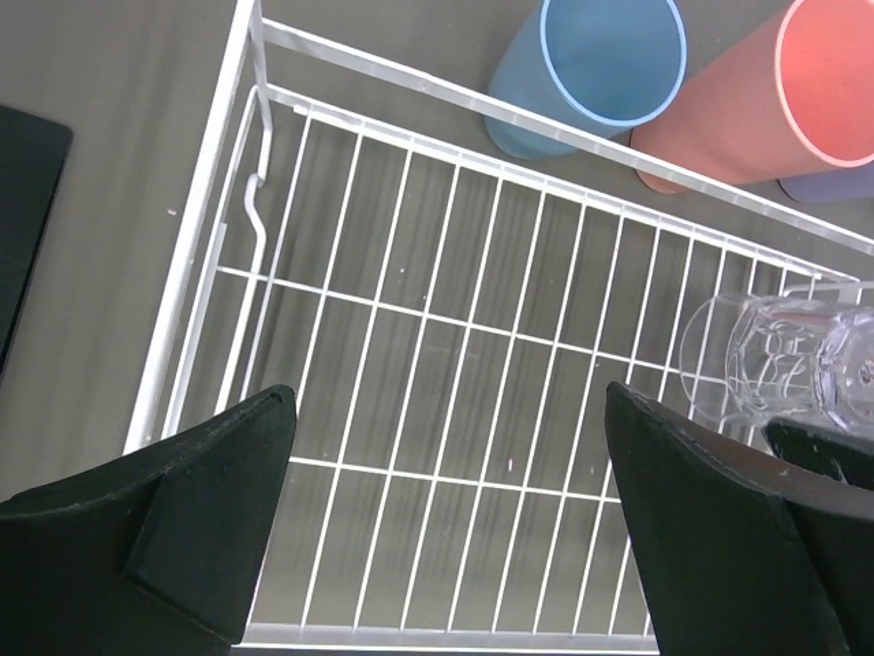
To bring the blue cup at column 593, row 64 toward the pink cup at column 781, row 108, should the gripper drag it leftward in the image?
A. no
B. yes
A
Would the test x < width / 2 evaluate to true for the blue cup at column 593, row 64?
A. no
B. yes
A
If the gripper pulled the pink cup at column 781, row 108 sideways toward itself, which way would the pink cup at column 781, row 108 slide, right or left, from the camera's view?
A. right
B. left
B
